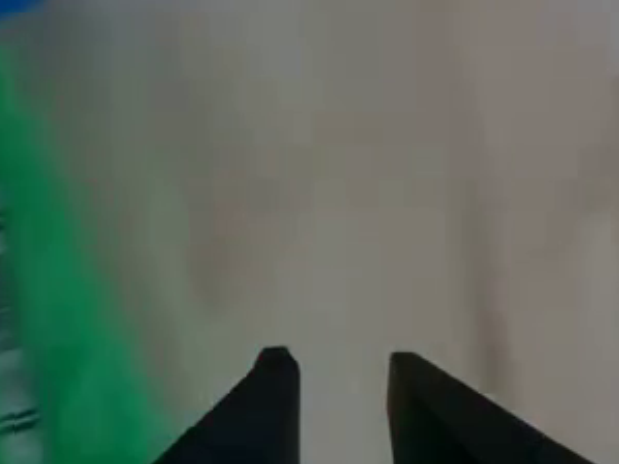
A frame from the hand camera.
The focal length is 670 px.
[request] Is the camera more than 40cm away from the spot at pixel (112, 168)? (yes/no)
[reply] No
[request] distance camera the spot at pixel (419, 25)
(in centimetres) Just the number.
[reply] 19.7
[request] What's the range from the camera to the spot at pixel (323, 197), in centimetres? Just the number.
[reply] 20.3
[request] How far does the spot at pixel (419, 25) sit from the spot at pixel (112, 168), in centimetres? Just the number.
[reply] 9.7
[request] Say how far the spot at pixel (419, 288) is from the spot at pixel (323, 197). (in centimetres) Just the number.
[reply] 4.3
